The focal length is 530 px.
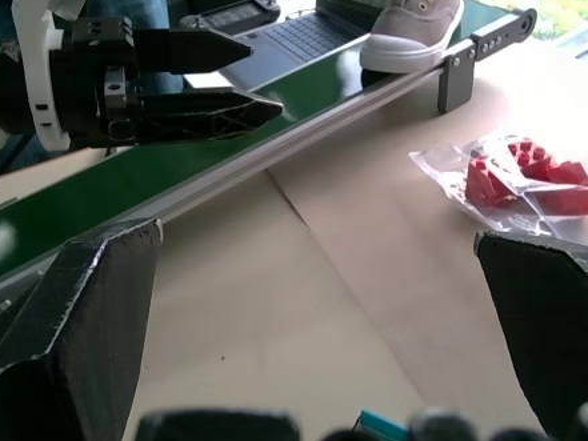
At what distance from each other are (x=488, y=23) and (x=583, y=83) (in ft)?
0.386

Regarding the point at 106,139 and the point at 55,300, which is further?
the point at 106,139

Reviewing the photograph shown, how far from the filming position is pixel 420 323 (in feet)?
1.188

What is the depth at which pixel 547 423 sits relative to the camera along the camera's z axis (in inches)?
3.15

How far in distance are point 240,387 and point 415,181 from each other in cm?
23.2

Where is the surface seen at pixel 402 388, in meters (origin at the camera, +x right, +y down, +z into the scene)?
(0.067, 0.104, 0.331)

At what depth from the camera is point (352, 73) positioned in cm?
51.1

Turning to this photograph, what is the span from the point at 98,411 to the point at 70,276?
0.018m

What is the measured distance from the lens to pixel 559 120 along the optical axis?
49.0cm

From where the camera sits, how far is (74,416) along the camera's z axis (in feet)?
0.199

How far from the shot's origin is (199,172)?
0.422 meters

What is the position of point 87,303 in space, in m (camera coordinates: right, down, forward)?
(-0.026, 0.010, 0.066)

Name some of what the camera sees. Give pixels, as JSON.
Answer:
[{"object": "green conveyor belt", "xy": [131, 195]}]

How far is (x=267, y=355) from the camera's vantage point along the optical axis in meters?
0.366

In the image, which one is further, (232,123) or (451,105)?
(451,105)

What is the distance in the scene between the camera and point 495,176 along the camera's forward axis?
400 mm

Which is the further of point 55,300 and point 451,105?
point 451,105
